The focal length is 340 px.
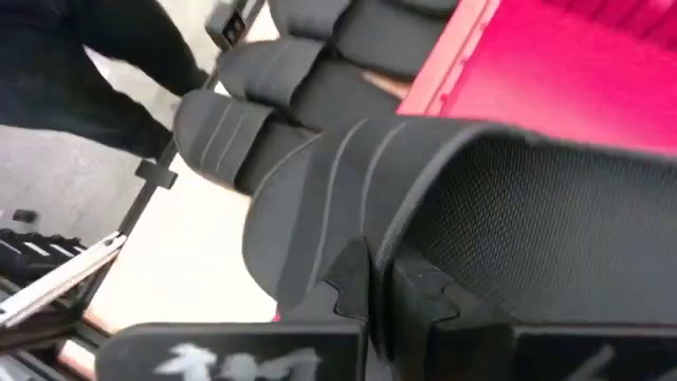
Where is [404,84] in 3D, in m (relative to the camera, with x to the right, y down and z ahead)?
(0.081, -0.139, 0.433)

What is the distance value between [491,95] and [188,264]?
436 millimetres

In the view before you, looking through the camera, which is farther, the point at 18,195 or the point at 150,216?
the point at 18,195

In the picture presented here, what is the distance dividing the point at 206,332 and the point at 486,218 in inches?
5.74

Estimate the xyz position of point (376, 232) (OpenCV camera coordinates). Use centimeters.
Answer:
(1.0, 1.1, 9.6)

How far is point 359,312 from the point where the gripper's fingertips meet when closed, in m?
0.05

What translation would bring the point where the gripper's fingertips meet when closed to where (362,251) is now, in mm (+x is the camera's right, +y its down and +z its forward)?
(-5, -3, -19)

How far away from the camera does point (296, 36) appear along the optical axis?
17.96 inches

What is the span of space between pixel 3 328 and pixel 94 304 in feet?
0.27

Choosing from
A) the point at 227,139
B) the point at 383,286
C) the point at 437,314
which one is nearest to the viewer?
the point at 437,314

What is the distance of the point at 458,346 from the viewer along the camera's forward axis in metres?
0.05

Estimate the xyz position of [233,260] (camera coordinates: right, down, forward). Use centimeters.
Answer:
(-13.2, 8.3, 42.4)

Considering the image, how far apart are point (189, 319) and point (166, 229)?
11.8 centimetres

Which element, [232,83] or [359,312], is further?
[232,83]

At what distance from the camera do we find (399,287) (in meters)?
0.08

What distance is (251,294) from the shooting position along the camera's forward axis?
1.345 ft

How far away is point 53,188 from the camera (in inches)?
51.62

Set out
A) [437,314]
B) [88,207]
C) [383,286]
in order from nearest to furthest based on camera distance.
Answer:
1. [437,314]
2. [383,286]
3. [88,207]

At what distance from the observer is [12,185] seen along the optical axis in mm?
1328

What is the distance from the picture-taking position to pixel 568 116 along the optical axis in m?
0.40

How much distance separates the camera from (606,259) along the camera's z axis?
17.1 cm

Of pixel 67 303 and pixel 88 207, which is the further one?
pixel 88 207

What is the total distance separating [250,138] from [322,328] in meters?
0.38

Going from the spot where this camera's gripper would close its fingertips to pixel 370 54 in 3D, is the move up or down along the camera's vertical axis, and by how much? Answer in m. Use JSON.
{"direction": "up", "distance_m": 0.194}

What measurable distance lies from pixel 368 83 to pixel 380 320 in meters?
0.39

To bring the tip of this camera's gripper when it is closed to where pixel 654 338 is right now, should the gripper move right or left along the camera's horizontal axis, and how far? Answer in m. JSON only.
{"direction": "right", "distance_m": 0.021}

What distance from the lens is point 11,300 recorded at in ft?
1.21
